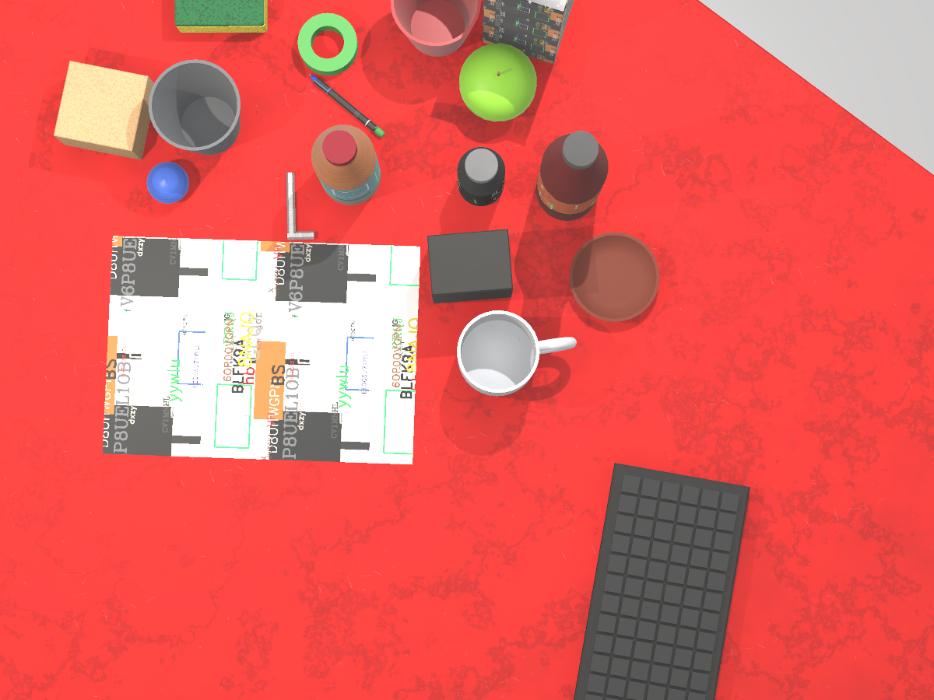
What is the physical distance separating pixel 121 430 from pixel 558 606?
0.45 metres

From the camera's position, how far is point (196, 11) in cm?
177.0

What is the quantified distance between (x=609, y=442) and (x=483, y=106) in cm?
34.1

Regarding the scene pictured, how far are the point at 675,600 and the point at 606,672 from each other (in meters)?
0.09

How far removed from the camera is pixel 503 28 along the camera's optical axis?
1.72 meters

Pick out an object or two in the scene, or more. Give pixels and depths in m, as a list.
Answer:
- pen [347, 106]: 1.790 m
- mug [502, 352]: 1.777 m

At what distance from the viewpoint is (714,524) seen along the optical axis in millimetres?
1755

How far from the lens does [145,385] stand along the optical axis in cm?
177.9

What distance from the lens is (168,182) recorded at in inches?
69.01

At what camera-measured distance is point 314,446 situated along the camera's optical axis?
1.77 m

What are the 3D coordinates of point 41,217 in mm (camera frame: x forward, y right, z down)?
(1791, -411, -128)

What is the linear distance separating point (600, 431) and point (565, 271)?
158 mm

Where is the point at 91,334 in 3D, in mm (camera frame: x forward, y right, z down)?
(1783, -361, -15)

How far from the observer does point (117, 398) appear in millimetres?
1779

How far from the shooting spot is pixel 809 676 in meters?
1.76
